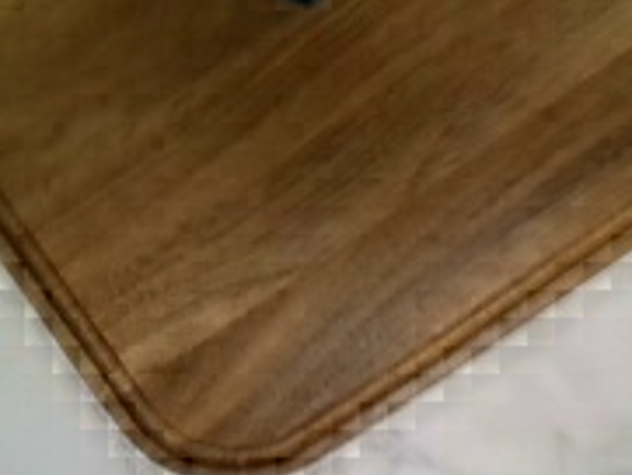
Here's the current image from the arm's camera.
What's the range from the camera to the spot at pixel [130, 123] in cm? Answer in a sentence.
That's 43.0 centimetres.
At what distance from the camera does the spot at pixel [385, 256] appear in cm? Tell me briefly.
Roughly 42.0 centimetres from the viewpoint.
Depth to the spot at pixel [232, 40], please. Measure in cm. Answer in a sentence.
The spot at pixel [232, 40] sits about 42.9 centimetres away.
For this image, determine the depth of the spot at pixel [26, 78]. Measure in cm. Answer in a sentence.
The spot at pixel [26, 78] sits about 43.4 centimetres away.
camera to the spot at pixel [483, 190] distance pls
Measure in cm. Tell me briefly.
About 42.0 centimetres.
